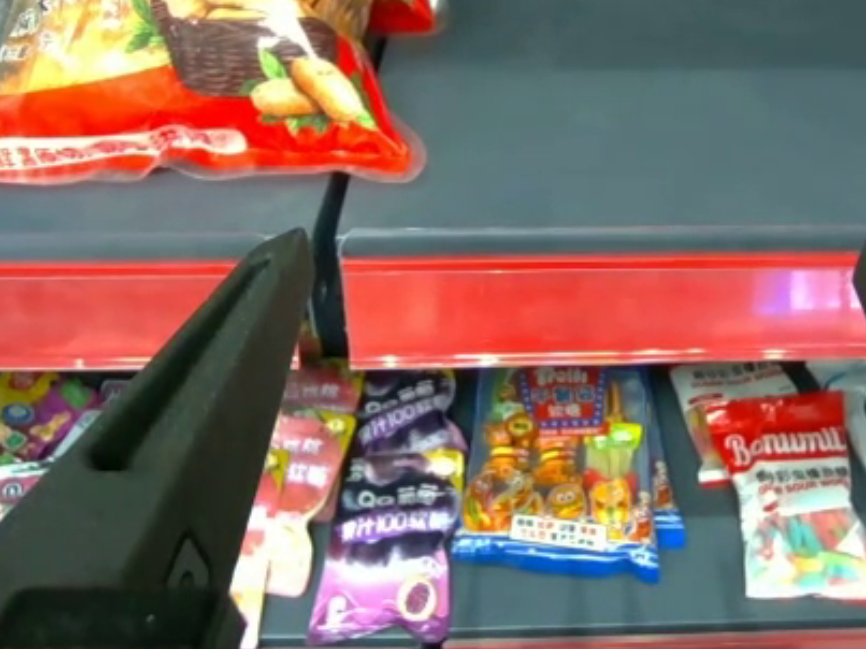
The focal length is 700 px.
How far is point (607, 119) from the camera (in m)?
0.28
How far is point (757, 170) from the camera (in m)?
0.26
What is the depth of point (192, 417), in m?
0.08
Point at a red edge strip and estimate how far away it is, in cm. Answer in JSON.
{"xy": [467, 310], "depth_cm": 22.8}
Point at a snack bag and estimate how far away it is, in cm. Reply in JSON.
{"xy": [387, 585], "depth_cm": 51.6}
